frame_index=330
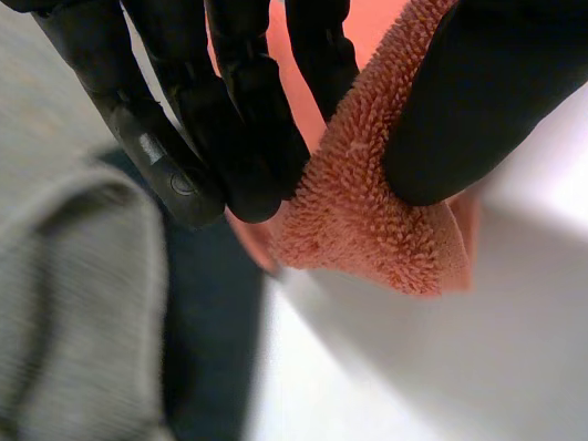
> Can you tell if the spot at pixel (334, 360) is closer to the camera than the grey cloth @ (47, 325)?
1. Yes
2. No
1
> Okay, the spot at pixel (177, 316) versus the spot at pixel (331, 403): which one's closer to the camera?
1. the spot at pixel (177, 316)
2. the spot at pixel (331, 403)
2
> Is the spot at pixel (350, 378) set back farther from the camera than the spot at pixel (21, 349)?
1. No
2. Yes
1
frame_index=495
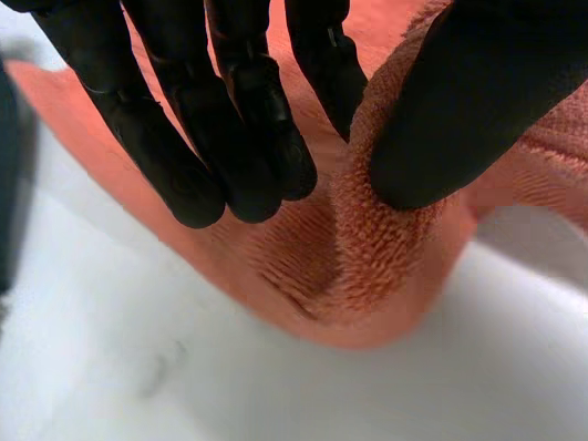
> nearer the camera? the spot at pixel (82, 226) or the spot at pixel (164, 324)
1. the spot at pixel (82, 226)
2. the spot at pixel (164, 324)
2
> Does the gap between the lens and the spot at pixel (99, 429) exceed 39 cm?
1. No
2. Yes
1
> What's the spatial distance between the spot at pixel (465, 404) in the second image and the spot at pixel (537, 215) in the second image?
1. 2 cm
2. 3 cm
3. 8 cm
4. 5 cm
3
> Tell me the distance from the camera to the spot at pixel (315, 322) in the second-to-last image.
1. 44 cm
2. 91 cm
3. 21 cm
3
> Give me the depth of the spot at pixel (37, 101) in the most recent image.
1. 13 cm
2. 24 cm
2
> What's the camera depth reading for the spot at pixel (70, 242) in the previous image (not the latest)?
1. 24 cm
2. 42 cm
1
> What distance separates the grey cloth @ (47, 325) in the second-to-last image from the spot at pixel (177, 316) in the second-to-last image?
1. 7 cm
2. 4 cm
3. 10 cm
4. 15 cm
1
